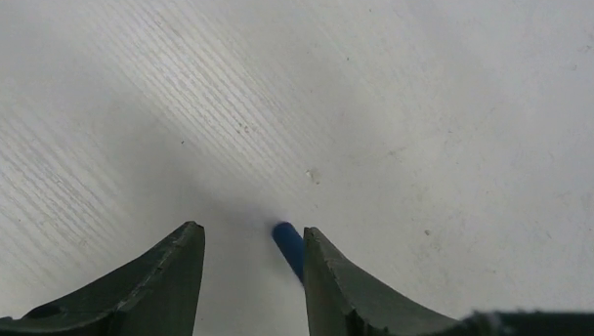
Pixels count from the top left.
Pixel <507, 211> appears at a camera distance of 24.1 cm.
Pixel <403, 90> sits 21.3 cm from the camera.
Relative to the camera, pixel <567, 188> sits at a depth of 25.3 cm.
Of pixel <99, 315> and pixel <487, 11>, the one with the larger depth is pixel <487, 11>.
